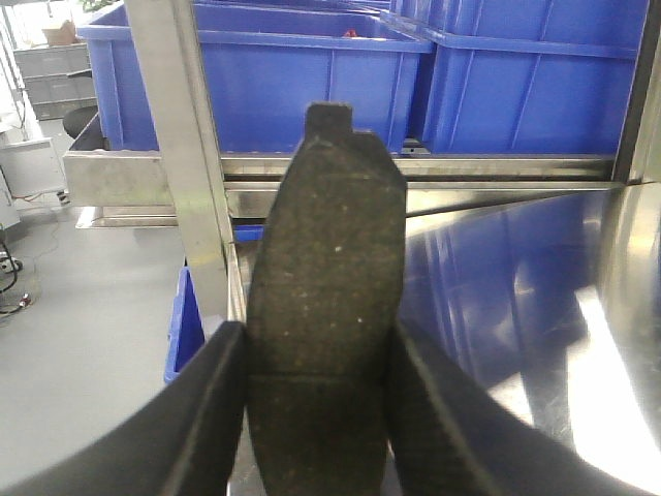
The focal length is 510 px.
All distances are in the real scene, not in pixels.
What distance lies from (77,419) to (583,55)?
148.8 cm

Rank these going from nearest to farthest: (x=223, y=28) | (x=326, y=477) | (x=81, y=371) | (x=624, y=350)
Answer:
(x=326, y=477), (x=624, y=350), (x=223, y=28), (x=81, y=371)

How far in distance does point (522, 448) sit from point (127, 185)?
644 millimetres

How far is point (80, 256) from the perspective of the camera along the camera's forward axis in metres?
2.241

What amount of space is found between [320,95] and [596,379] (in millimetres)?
494

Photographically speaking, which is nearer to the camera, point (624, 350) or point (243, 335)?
point (243, 335)

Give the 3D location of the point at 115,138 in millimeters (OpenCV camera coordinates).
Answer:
(-282, -120, 705)

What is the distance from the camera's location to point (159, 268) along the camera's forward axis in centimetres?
213.4

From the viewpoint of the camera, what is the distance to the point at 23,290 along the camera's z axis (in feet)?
6.629

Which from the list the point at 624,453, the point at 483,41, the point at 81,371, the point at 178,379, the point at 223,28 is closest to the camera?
the point at 178,379

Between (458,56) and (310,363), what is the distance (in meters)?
0.664

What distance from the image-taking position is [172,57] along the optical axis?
543mm

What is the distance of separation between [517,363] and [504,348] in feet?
0.063

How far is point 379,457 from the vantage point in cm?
11.9

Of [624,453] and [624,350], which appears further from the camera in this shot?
[624,350]

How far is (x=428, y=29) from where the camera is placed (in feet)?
2.382

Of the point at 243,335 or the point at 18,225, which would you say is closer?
the point at 243,335

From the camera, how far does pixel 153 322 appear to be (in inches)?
71.28

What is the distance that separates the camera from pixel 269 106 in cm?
72.3

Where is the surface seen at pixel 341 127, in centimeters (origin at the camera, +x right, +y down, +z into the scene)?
(0.5, -2.1, 10.8)

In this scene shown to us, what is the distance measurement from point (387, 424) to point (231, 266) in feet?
1.684

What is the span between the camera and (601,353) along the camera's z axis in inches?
17.07

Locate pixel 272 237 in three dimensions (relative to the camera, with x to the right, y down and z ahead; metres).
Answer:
(-0.010, 0.002, 0.108)
